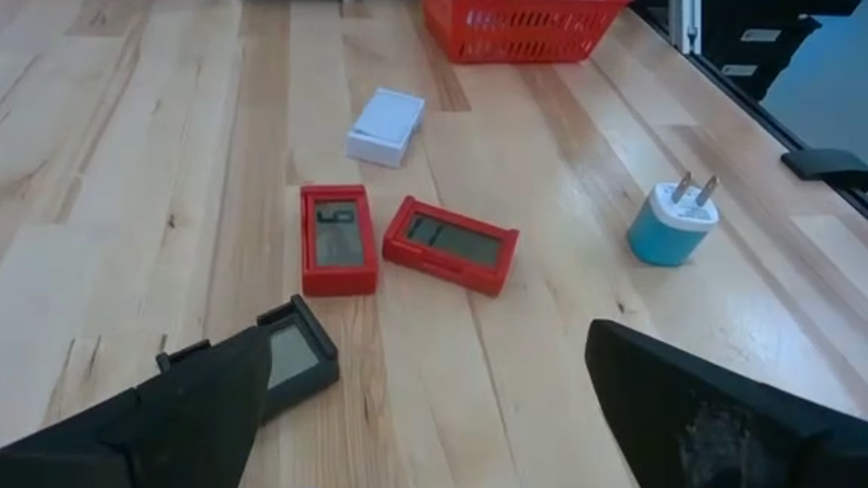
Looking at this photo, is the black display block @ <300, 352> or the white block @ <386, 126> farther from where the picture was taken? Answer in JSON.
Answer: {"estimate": "white block"}
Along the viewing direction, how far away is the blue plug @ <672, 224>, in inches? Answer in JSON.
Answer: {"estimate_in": 9.6}
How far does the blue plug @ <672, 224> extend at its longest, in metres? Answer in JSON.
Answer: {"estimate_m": 0.046}
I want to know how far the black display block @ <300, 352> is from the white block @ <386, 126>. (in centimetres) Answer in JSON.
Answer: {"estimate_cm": 16.5}
